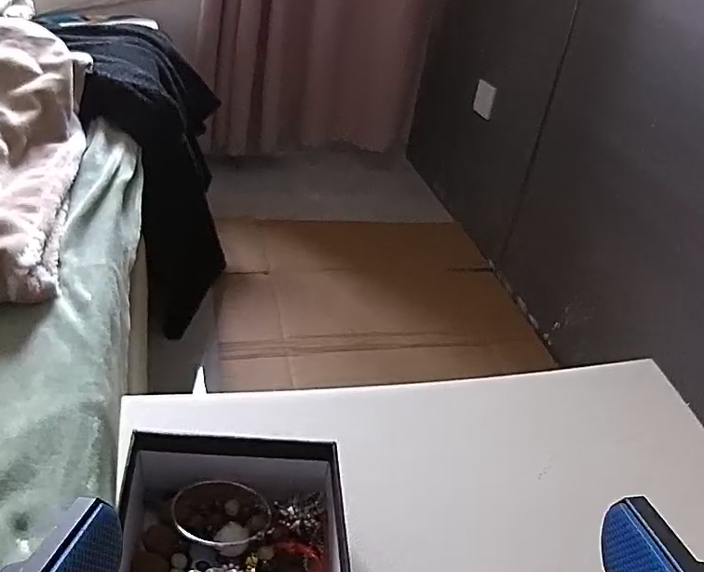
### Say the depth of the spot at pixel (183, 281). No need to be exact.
106 centimetres.

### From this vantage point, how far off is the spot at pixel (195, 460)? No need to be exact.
28 centimetres.

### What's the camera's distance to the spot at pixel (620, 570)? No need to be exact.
9 centimetres.

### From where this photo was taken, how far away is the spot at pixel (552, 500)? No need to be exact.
34 centimetres.

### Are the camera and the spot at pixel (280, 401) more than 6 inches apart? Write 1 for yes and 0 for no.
1

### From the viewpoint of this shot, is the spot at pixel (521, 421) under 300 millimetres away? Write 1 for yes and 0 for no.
0

